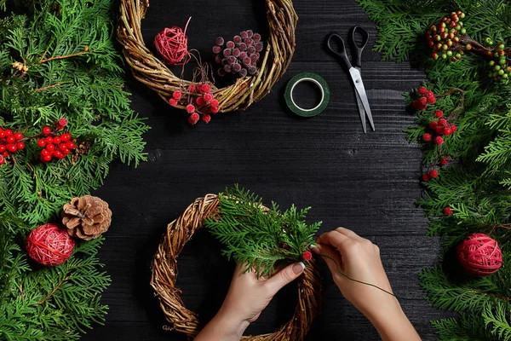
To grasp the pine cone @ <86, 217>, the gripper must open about 7.7 cm.
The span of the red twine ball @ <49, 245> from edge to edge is 7.2 cm.
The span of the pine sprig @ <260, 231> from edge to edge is 11.1 cm.
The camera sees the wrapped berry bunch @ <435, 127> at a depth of 113.3 cm.
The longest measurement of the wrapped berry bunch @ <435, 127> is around 14.0 cm.
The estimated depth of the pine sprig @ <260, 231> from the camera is 105.6 cm.
